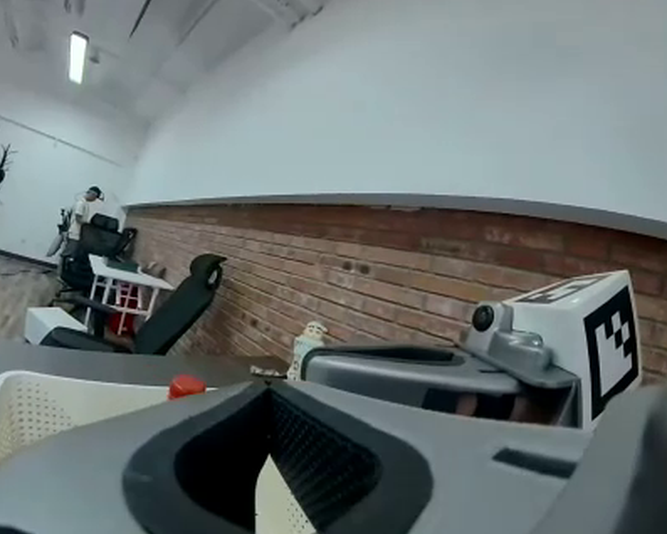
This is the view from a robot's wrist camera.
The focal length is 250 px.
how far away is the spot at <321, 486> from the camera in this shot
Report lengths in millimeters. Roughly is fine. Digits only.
68
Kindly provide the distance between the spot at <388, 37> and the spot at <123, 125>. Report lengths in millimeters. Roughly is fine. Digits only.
4685
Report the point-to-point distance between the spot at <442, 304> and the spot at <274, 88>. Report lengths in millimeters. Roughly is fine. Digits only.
1437
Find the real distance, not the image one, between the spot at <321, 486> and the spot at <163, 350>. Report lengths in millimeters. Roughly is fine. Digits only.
1100
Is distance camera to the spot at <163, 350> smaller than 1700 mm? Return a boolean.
True
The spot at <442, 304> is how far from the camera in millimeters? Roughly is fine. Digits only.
770
